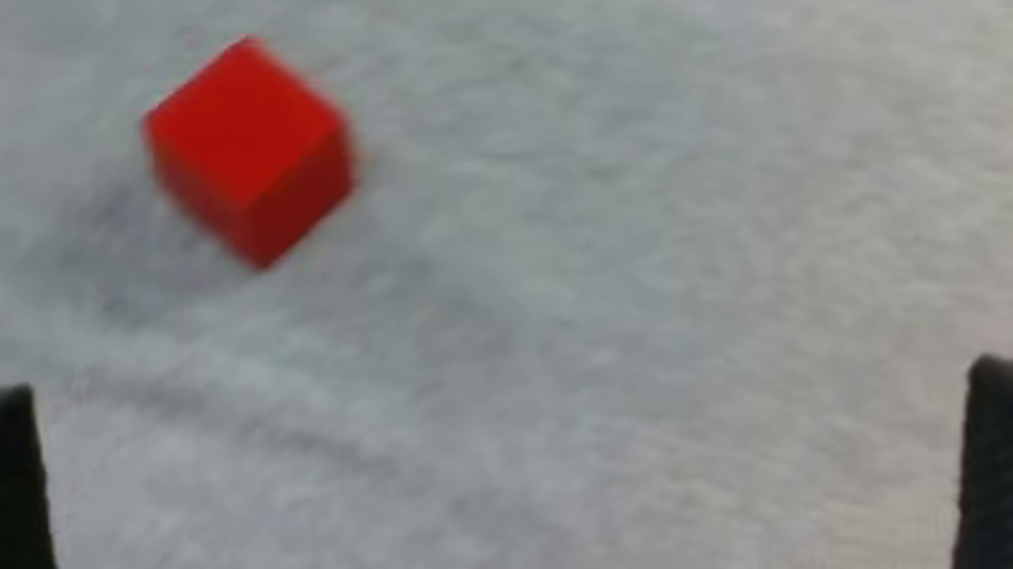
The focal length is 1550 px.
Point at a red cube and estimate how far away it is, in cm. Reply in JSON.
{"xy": [248, 144], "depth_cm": 40.2}
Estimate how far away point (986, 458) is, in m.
0.109
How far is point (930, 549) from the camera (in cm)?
38.0
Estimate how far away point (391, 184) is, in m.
0.438
